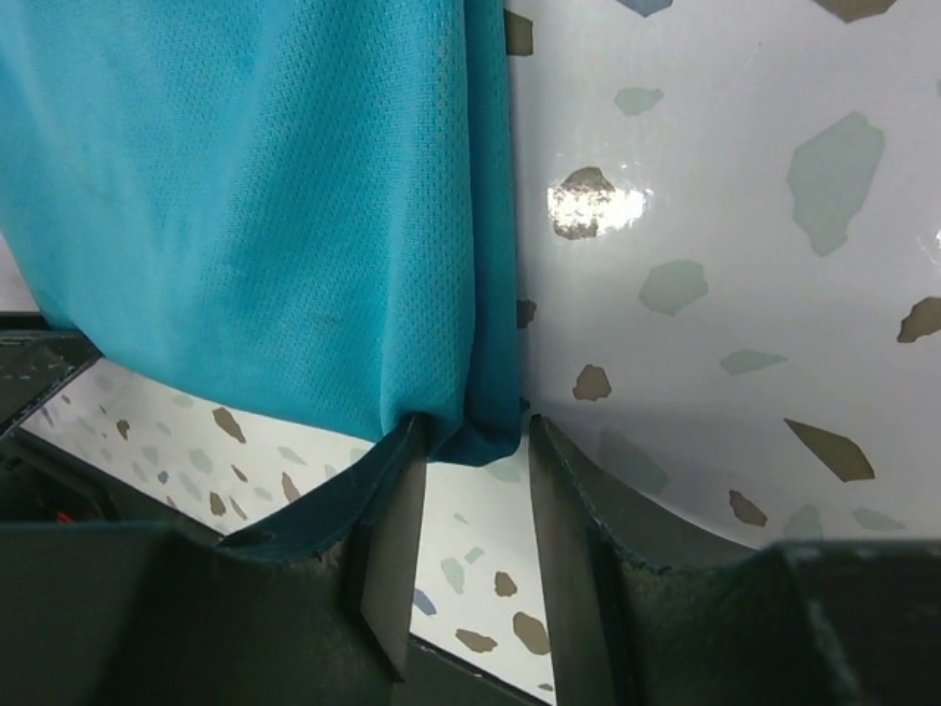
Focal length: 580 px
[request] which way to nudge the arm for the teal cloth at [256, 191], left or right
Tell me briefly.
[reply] That's left.
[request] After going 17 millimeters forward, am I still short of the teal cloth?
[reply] yes
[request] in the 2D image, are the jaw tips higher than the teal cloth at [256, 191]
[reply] No.
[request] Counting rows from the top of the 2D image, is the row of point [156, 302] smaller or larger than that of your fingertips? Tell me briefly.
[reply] The row number is smaller for point [156, 302].
